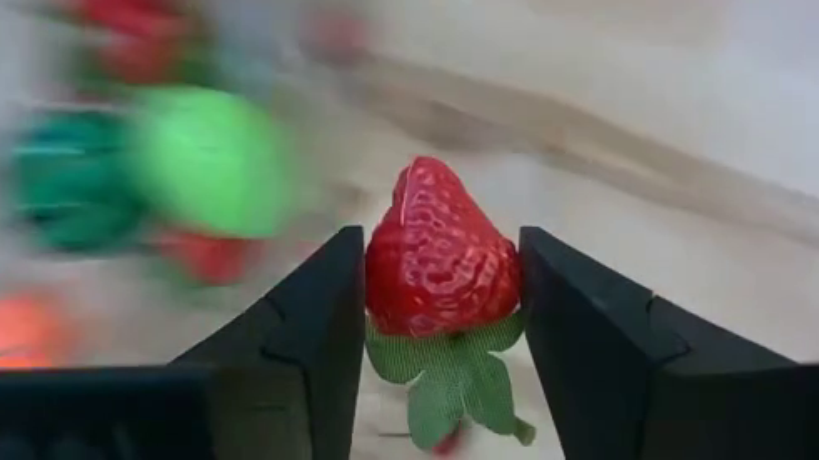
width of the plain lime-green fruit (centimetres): 6.4
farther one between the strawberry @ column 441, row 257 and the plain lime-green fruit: plain lime-green fruit
